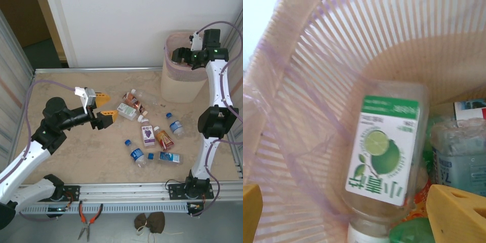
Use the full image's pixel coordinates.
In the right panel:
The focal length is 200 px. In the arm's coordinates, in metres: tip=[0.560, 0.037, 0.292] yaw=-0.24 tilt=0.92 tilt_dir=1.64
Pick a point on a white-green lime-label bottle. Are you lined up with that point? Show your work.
White-green lime-label bottle: pixel (385, 153)
Spot straight below the gripper: (382, 198)
Error right in the image ≈ 0.005 m
Error up in the image ≈ 0.037 m
Image right, in the arm's axes = (cos(yaw), sin(yaw)) = (cos(-0.24), sin(-0.24)) = (0.971, -0.238)
Image up, in the arm's axes = (-sin(yaw), cos(yaw)) = (0.238, 0.971)
Move = error right × image right + error up × image up = 0.005 × (0.971, -0.238) + 0.037 × (0.238, 0.971) = (0.014, 0.035) m
New position = tip + move = (0.560, 0.037) + (0.014, 0.035) = (0.574, 0.072) m
Distance to move = √(0.014² + 0.035²) = 0.038 m
Lined up (within 0.02 m)? 0.038 ≥ 0.02, so no
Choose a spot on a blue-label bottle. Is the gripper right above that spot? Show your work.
Blue-label bottle: pixel (469, 158)
Spot straight below the gripper: (382, 198)
Error right in the image ≈ 0.073 m
Error up in the image ≈ 0.033 m
Image right, in the arm's axes = (cos(yaw), sin(yaw)) = (cos(-0.24), sin(-0.24)) = (0.971, -0.238)
Image up, in the arm's axes = (-sin(yaw), cos(yaw)) = (0.238, 0.971)
Move = error right × image right + error up × image up = 0.073 × (0.971, -0.238) + 0.033 × (0.238, 0.971) = (0.079, 0.015) m
New position = tip + move = (0.560, 0.037) + (0.079, 0.015) = (0.639, 0.052) m
Distance to move = √(0.079² + 0.015²) = 0.080 m
Lined up (within 0.02 m)? 0.080 ≥ 0.02, so no
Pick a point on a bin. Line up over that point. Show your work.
Bin: pixel (283, 133)
Spot straight below the gripper: (382, 198)
Error right in the image ≈ -0.041 m
Error up in the image ≈ 0.035 m
Image right, in the arm's axes = (cos(yaw), sin(yaw)) = (cos(-0.24), sin(-0.24)) = (0.971, -0.238)
Image up, in the arm's axes = (-sin(yaw), cos(yaw)) = (0.238, 0.971)
Move = error right × image right + error up × image up = -0.041 × (0.971, -0.238) + 0.035 × (0.238, 0.971) = (-0.031, 0.044) m
New position = tip + move = (0.560, 0.037) + (-0.031, 0.044) = (0.529, 0.081) m
Distance to move = √((-0.031)² + 0.044²) = 0.054 m
Lined up already (within 0.02 m)? 0.054 ≥ 0.02, so no
